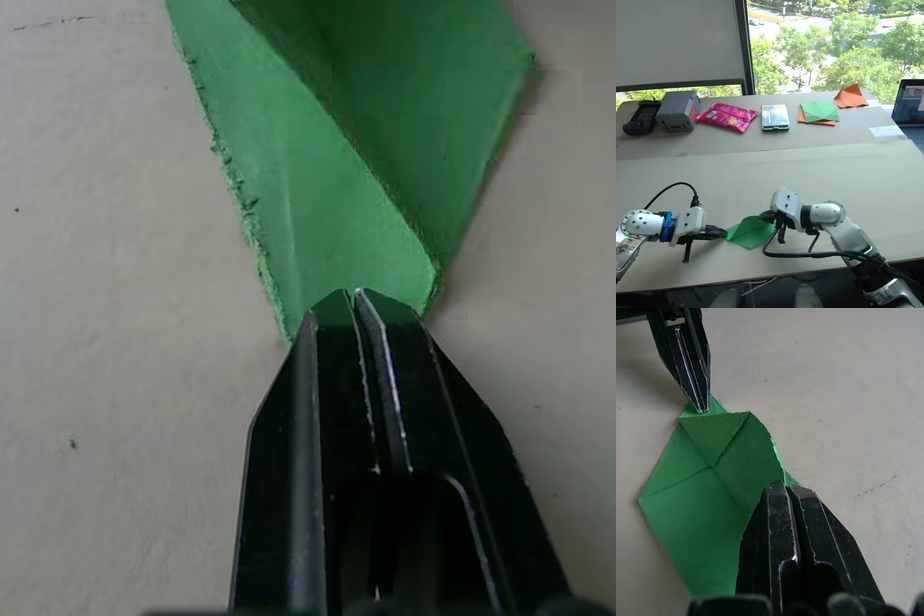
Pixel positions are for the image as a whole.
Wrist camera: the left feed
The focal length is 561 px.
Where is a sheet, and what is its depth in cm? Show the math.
Location: (358, 120)
Edges: (218, 155), (527, 44)
Size in pixels = sqrt((527 - 218)^2 + (155 - 44)^2) = 328 px
Actual size ≈ 7.5 cm
Distance = focal length * actual size / size in pixels = 561 * 7.5 / 328 = 12.8 cm
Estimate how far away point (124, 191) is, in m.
0.120
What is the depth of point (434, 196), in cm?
11.2
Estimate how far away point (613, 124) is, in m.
0.117
